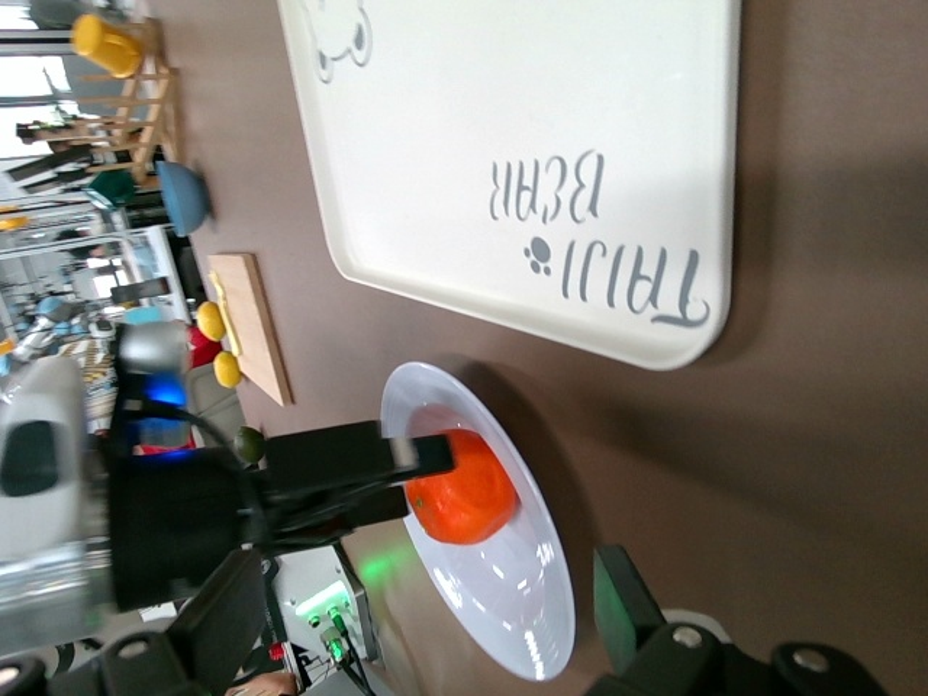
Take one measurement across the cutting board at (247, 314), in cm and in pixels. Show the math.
Real span ≈ 24.1 cm
Endpoints: (230, 254), (272, 398)
Span in pixels = sqrt((272 - 230)^2 + (398 - 254)^2) = 150 px
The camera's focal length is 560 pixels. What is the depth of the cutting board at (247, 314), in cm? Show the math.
Distance = focal length * real span / span in pixels = 560 * 24.1 / 150 = 90.0 cm
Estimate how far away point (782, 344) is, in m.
0.191
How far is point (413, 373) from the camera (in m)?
0.372
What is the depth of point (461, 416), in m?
0.356
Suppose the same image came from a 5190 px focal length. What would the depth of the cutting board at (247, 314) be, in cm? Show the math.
Distance = focal length * real span / span in pixels = 5190 * 24.1 / 150 = 833.9 cm
